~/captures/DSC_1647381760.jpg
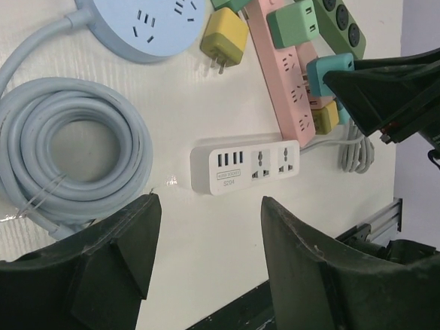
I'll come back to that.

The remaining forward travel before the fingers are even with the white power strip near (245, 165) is 12.6 centimetres.
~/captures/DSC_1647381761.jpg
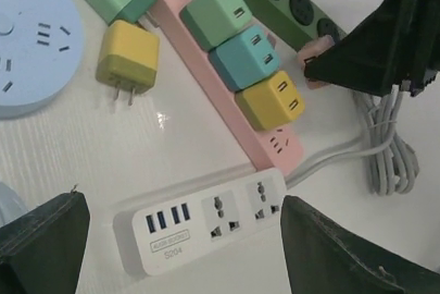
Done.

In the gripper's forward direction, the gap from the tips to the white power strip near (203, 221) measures 8.4 centimetres.
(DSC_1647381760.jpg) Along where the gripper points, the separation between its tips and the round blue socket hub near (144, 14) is 16.0 centimetres.
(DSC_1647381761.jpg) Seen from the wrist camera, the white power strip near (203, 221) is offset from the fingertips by 0.9 centimetres to the right.
